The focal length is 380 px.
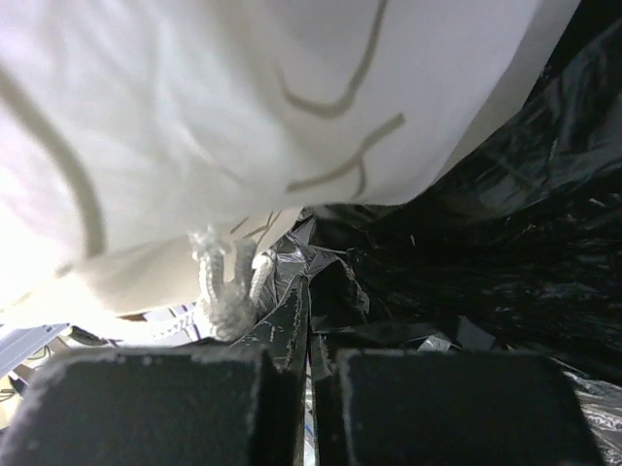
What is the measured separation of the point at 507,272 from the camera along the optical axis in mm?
102

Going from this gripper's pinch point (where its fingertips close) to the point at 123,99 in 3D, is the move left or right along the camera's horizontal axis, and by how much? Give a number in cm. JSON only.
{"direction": "left", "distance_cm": 2.4}

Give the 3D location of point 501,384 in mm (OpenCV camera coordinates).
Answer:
(16, 13, 32)

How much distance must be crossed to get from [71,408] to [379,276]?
107mm

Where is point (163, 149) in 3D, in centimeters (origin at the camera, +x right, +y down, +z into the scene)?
(-2.2, -1.3, 5.6)

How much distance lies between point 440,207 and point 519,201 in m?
0.020

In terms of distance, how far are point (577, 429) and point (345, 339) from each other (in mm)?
58

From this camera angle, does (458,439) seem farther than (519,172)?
No

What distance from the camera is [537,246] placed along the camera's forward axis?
9.6 centimetres

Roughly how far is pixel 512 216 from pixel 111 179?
3.54 inches

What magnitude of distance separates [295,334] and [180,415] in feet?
0.204

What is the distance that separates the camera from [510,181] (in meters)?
0.093

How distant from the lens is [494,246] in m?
0.102

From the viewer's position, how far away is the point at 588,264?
9.0 centimetres

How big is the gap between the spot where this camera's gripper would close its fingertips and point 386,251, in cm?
3.7

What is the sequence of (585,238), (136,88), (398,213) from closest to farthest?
1. (136,88)
2. (585,238)
3. (398,213)

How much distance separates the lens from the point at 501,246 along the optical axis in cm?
10.1

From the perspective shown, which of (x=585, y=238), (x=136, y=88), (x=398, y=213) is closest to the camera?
(x=136, y=88)

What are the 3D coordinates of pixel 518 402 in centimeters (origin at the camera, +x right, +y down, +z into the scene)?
(1.7, 1.4, 3.1)

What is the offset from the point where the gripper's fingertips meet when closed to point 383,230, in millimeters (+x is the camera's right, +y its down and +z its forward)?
(25, -22, -22)

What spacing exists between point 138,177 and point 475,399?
0.172 ft

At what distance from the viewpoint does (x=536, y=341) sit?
10.6 cm

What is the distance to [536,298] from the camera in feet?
0.324

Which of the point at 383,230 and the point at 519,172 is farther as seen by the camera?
the point at 383,230

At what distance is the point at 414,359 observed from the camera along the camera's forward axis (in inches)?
1.34
